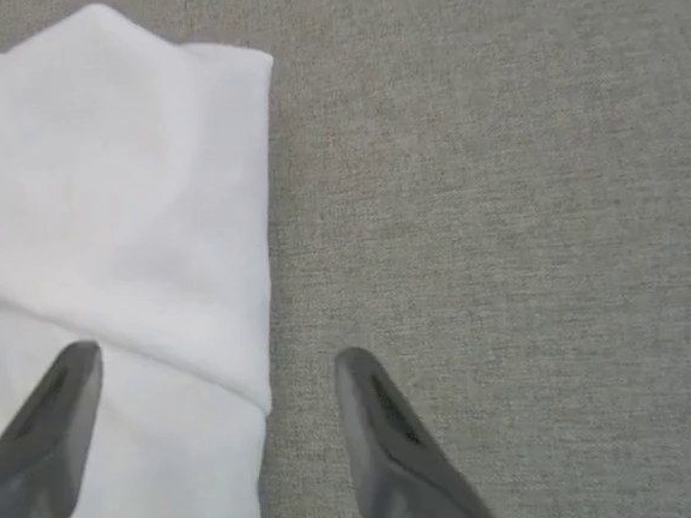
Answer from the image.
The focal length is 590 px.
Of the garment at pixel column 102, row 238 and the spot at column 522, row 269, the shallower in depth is the garment at pixel column 102, row 238.
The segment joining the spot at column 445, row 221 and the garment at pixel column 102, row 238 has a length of 4 inches.
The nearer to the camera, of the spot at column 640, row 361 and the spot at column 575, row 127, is the spot at column 640, row 361.
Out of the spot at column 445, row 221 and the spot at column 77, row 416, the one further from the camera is the spot at column 445, row 221.
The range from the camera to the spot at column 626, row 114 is 8 inches.
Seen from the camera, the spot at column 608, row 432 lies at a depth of 6 inches.
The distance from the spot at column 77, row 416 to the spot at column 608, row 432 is 5 inches.
